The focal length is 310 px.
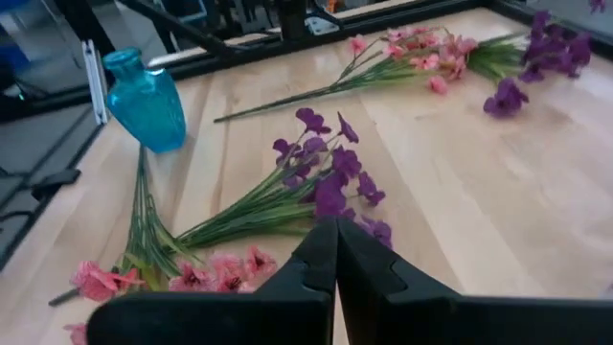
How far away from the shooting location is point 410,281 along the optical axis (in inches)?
2.46

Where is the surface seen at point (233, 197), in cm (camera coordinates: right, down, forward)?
(-8.0, 2.5, 32.9)

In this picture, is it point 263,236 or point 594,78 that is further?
point 594,78

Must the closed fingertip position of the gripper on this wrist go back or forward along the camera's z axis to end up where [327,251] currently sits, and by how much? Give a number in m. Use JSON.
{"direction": "back", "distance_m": 0.033}

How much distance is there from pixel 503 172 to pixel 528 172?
0.020 meters

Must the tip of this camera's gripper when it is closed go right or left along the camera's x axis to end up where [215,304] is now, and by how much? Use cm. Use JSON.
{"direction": "left", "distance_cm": 2.1}

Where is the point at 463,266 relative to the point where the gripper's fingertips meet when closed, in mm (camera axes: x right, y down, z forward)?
(103, 49, 115)

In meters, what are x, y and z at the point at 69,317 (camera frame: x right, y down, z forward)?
(-0.201, 0.121, 0.257)

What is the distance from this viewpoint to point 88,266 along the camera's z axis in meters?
0.176

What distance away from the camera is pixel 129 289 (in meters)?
0.179

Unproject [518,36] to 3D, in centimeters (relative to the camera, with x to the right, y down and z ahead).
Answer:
(27.7, -18.0, 40.2)

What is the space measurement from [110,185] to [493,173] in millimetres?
436

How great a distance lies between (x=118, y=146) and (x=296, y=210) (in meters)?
0.347

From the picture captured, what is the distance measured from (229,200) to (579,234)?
0.987 feet

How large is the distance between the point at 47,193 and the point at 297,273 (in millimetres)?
485

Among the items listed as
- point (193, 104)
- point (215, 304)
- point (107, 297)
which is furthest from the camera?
point (193, 104)

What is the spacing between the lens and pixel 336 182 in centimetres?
27.2

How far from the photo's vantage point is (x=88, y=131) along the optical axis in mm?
525

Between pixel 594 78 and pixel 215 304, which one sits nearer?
pixel 215 304

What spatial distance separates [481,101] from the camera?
369 millimetres

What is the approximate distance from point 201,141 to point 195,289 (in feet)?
0.847

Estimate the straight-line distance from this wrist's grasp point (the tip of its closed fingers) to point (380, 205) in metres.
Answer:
0.182

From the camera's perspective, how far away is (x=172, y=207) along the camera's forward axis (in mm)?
336

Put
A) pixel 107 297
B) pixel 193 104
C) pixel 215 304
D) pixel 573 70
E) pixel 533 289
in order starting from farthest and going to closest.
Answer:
pixel 193 104, pixel 573 70, pixel 533 289, pixel 107 297, pixel 215 304

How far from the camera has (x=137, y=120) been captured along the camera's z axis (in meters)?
0.377

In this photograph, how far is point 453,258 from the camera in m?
0.231

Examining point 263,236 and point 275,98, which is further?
point 275,98
